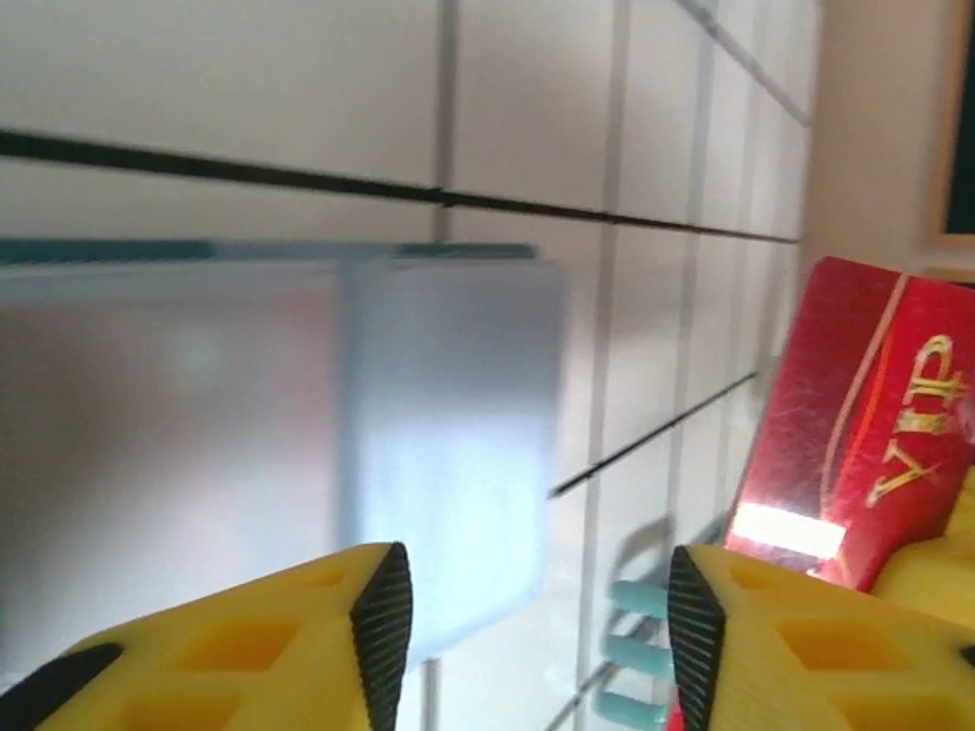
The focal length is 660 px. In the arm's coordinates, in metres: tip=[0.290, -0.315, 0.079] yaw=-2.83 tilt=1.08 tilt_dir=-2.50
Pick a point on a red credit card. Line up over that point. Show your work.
Red credit card: at (875, 414)
Spot straight below the gripper: (277, 495)
Gap right in the image ≈ 0.037 m
Gap up in the image ≈ 0.020 m
Image right, in the arm's axes = (cos(yaw), sin(yaw)) = (cos(-2.83), sin(-2.83)) = (-0.952, -0.307)
Image up, in the arm's axes = (-sin(yaw), cos(yaw)) = (0.307, -0.952)
Move = gap right × image right + gap up × image up = 0.037 × (-0.952, -0.307) + 0.020 × (0.307, -0.952) = (-0.029, -0.030) m
New position = tip + move = (0.290, -0.315) + (-0.029, -0.030) = (0.261, -0.345) m
Length of the move = √((-0.029)² + (-0.030)²) = 0.042 m
Lined up before moving (within 0.02 m)? 0.042 ≥ 0.02, so no
